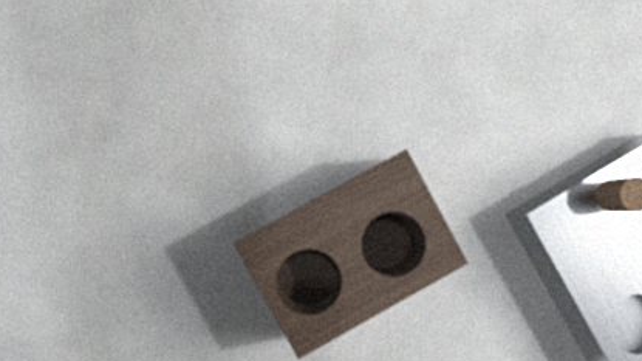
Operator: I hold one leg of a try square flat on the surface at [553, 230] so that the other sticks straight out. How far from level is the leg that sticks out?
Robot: Approximately 90 degrees
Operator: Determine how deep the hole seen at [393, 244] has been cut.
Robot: Approximately 5.3 centimeters
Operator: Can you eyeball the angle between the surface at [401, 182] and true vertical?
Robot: Approximately 90 degrees
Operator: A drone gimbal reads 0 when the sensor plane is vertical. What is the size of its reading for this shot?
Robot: Approximately 87 degrees
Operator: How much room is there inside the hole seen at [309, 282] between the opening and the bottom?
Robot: Approximately 3.9 centimeters
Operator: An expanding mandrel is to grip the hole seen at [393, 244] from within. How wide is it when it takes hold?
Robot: Approximately 3.4 centimeters
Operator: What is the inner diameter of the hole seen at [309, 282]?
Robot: Approximately 3.4 centimeters
